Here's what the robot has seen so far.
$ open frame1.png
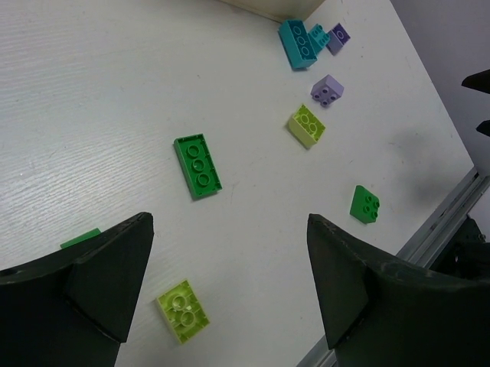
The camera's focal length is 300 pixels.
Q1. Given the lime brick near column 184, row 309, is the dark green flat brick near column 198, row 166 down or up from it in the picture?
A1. up

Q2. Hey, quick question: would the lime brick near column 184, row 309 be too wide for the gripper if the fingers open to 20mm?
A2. yes

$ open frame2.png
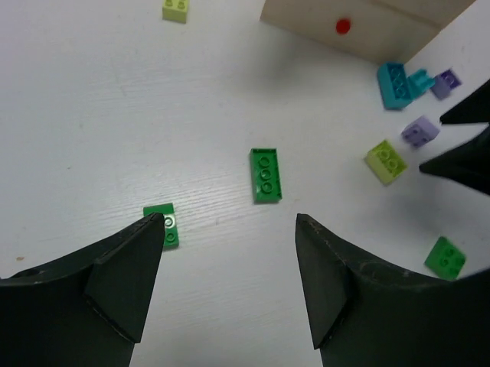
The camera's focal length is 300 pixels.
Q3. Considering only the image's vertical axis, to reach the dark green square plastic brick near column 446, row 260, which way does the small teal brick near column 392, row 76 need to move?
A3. down

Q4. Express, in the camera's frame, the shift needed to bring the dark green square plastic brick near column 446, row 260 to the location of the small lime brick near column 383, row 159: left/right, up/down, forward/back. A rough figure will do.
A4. left 67mm / up 125mm / forward 22mm

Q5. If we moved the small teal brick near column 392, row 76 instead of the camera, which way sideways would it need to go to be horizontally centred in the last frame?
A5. left

